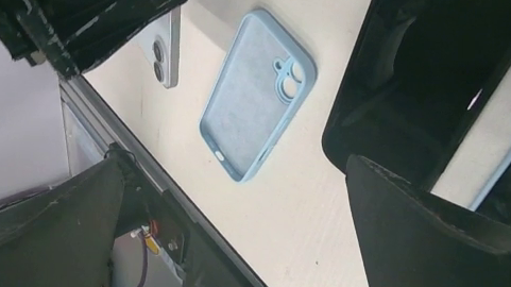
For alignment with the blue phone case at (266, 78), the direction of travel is right.
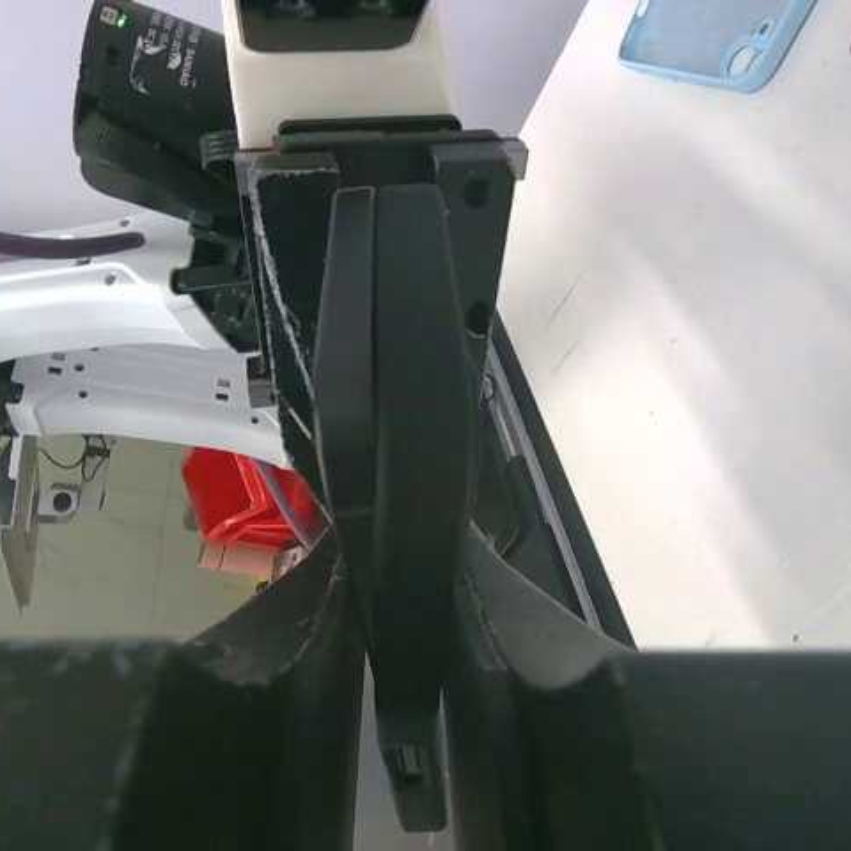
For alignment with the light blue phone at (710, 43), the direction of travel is right.
